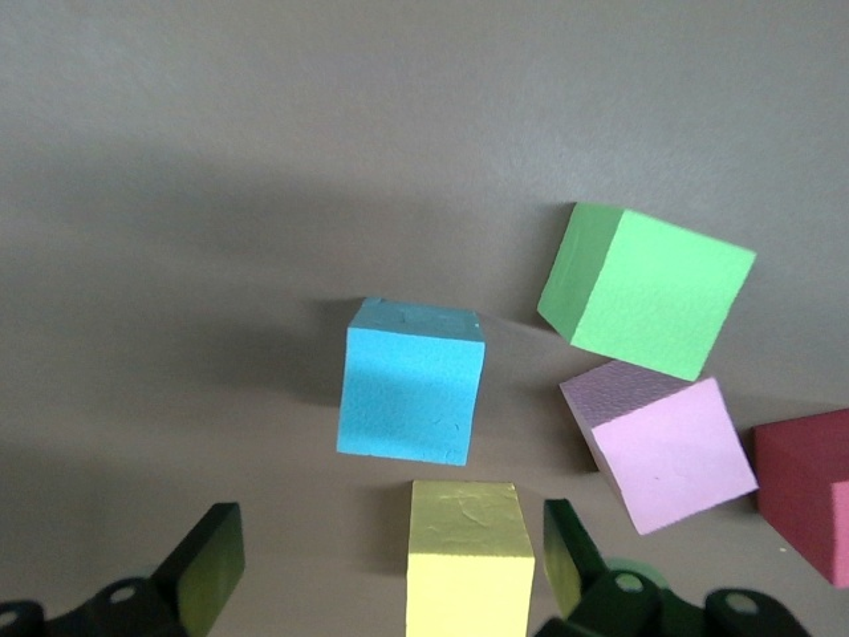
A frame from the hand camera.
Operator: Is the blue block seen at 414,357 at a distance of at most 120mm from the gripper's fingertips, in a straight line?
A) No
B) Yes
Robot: B
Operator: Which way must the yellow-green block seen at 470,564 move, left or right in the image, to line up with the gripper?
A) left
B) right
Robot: A
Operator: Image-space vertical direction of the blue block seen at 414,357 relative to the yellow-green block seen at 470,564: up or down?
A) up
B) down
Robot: A
